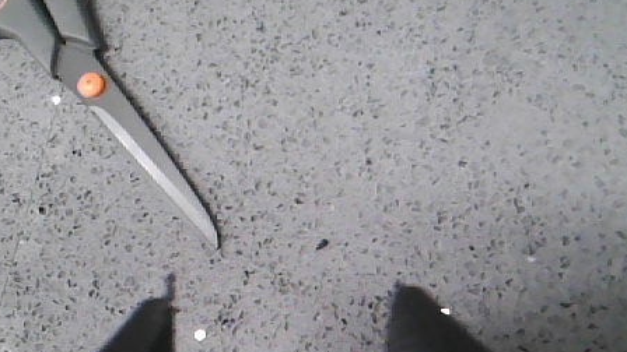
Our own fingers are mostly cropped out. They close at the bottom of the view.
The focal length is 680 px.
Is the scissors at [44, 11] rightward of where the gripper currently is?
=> No
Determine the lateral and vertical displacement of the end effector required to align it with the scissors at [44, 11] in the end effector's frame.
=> Left 94 mm / up 29 mm
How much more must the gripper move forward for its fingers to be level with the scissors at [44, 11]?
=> 182 mm
